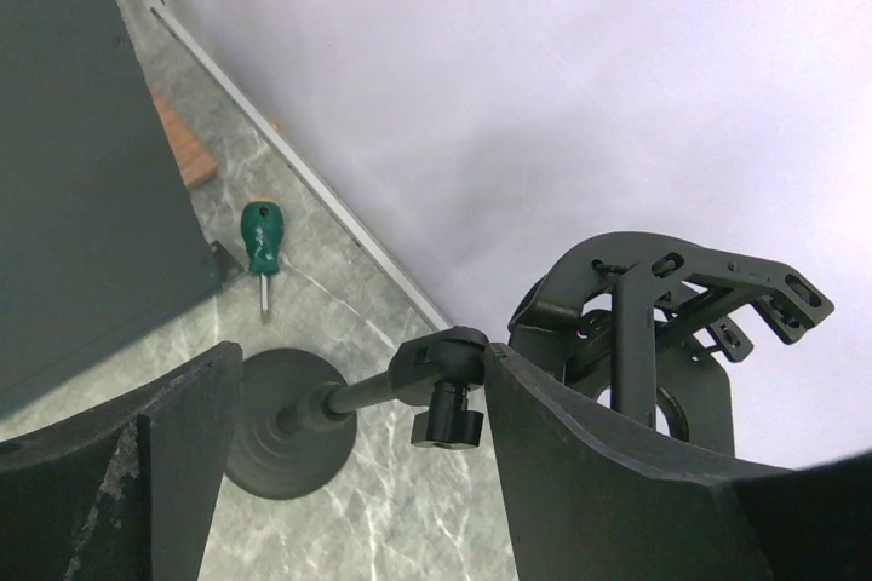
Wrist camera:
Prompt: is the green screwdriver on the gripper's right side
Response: No.

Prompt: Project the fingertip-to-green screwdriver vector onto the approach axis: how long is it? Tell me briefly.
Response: 20.6 cm forward.

